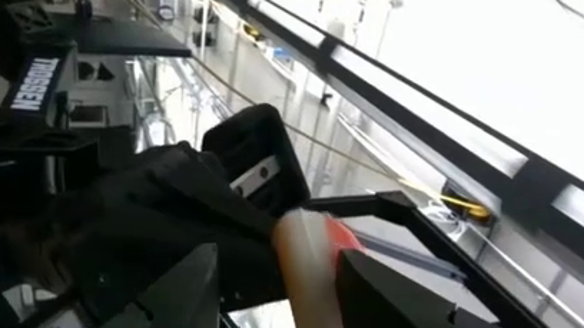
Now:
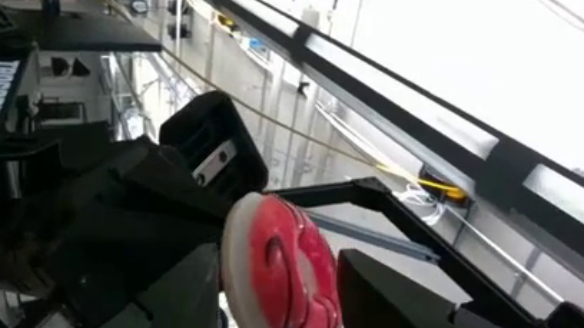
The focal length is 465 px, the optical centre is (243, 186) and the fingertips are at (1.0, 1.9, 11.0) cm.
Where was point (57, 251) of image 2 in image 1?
[82, 246]
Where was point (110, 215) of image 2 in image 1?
[142, 215]
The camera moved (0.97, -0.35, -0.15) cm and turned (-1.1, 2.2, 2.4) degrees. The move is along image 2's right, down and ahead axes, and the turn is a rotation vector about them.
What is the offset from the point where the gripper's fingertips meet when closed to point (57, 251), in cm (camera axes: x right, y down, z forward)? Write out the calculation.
Same point in image 1: (82, 246)
Lens distortion: small
With the camera's turn undone = (82, 246) rotated by (1.1, -2.2, -2.4) degrees = (65, 245)
Parallax in x = 65 - 57 = 8 px, too small to triangulate
Depth ≈ 16.4 cm
Right of the camera = (x - centre x) · depth / focal length = (57 - 243) · 16.4 / 465 = -6.6 cm
Down from the camera = (y - centre y) · depth / focal length = (251 - 186) · 16.4 / 465 = 2.3 cm
Offset = (right, down, depth) - fingertips = (-6.6, 2.3, 16.4) - (1.0, 1.9, 11.0) = (-7.6, 0.4, 5.4) cm
Would closing now pinch that exact spot? no
